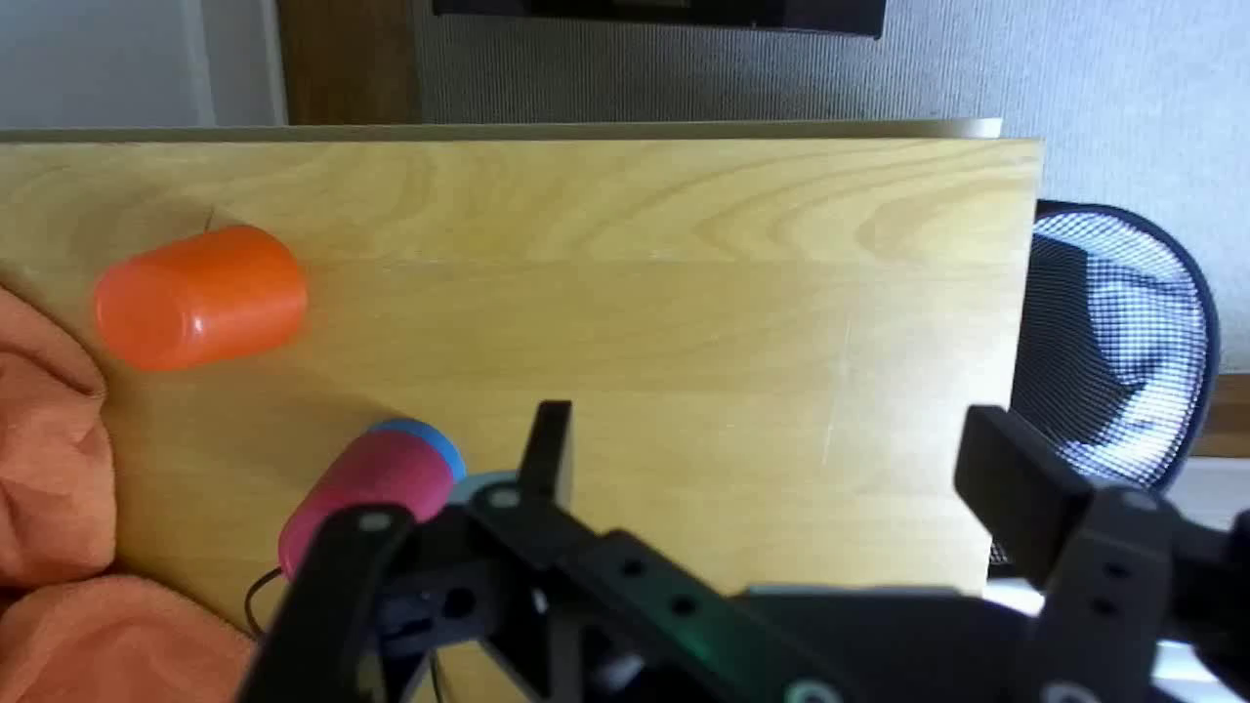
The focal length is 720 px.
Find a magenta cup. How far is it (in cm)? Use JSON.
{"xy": [376, 479], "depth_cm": 38.1}
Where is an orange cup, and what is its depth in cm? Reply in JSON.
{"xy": [200, 298], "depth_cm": 35.2}
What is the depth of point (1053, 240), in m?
0.795
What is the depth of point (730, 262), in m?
0.407
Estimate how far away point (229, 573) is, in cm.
48.1
